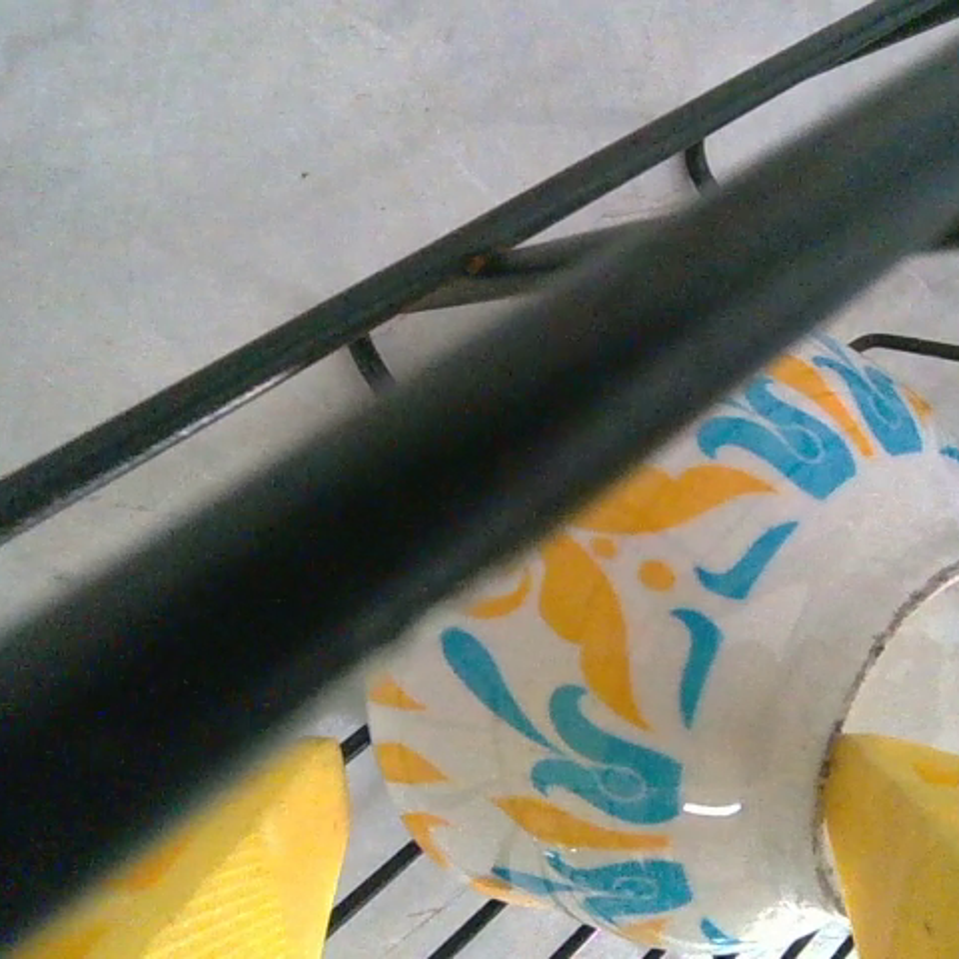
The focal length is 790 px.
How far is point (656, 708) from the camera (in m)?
0.082
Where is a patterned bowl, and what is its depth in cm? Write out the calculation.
Pixel: (604, 730)
Edge pixels: (590, 507), (822, 825)
Span in the image = √((822 - 590)² + (825 - 507)²) = 394 px
Actual span ≈ 4.4 cm
Distance = focal length · actual span / span in the image = 790 · 4.4 / 394 = 8.8 cm
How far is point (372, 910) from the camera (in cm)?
15.9
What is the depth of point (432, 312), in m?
0.135
